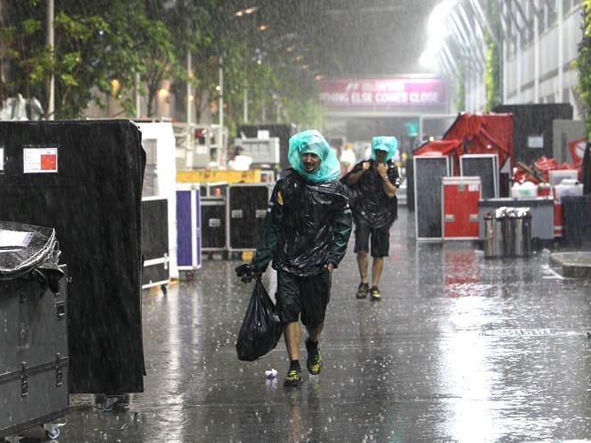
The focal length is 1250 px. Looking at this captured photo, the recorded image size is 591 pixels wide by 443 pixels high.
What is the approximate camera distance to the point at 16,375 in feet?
23.5

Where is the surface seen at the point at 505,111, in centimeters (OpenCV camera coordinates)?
(607, -319, 3617)

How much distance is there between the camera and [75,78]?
27650mm

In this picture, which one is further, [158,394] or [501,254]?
[501,254]

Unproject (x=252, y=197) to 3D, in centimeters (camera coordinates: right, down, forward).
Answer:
(-80, -45, 2318)

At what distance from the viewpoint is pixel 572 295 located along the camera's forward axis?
51.1 ft

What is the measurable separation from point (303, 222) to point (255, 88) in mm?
51220

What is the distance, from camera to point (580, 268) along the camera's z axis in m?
17.9

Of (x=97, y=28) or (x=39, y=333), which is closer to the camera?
(x=39, y=333)

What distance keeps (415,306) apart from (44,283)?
814cm

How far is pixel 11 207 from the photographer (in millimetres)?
8500

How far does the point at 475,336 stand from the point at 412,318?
163 cm

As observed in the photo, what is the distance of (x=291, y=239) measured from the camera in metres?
9.68

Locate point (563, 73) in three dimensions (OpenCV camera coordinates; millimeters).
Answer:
(9056, -4993, 42365)

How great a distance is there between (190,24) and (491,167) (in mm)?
15769

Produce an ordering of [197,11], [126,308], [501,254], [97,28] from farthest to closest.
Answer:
[197,11] > [97,28] > [501,254] > [126,308]

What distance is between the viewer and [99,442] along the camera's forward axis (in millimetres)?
7639

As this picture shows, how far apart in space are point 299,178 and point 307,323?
1129 millimetres

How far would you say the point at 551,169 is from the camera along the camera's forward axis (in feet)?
90.5

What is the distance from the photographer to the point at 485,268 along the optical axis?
2019 centimetres

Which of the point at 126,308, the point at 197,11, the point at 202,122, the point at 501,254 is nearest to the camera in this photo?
the point at 126,308

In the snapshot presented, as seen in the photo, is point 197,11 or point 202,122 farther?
point 202,122

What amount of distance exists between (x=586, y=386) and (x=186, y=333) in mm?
4988
